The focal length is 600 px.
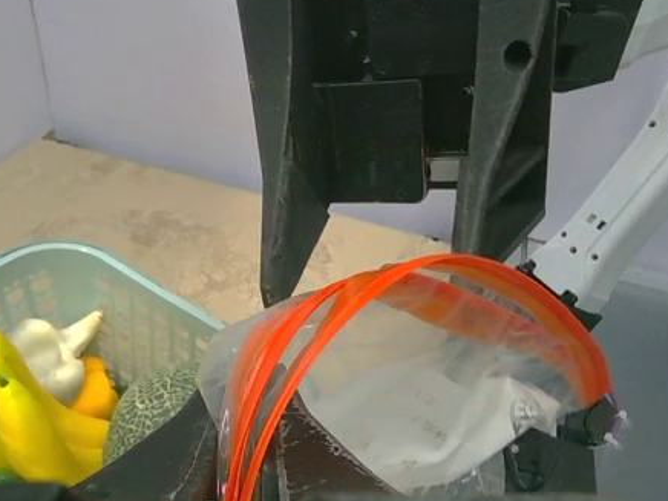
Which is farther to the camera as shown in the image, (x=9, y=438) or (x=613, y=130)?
(x=613, y=130)

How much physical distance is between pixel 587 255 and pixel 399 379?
40.6cm

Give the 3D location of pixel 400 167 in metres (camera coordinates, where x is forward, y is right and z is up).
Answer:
(0.234, 0.025, 0.032)

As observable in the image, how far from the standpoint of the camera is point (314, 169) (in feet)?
0.718

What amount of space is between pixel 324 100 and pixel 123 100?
78.7 cm

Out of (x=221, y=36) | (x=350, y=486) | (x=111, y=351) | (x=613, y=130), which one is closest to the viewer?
(x=350, y=486)

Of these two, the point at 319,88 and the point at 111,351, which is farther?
the point at 111,351

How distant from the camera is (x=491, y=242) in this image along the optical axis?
0.187 metres

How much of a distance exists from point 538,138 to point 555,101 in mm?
598

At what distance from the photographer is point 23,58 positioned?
0.889m

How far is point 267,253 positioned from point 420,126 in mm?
79

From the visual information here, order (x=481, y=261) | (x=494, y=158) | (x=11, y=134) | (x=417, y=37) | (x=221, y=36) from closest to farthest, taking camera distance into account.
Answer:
1. (x=481, y=261)
2. (x=494, y=158)
3. (x=417, y=37)
4. (x=221, y=36)
5. (x=11, y=134)

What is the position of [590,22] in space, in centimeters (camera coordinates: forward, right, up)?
(29.6, 12.1, 10.8)

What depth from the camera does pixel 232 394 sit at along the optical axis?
10.3cm

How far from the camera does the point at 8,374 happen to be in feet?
1.161

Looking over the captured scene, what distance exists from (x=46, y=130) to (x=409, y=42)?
0.929 metres

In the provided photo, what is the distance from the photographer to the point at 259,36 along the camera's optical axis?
202 mm

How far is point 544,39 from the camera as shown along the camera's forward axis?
0.624ft

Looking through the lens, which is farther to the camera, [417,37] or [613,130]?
[613,130]

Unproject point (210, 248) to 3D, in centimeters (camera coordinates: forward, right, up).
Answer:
(77.3, -16.2, 0.2)

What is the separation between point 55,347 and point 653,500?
54.3cm

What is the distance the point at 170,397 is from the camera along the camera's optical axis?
1.173 feet

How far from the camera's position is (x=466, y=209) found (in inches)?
6.85
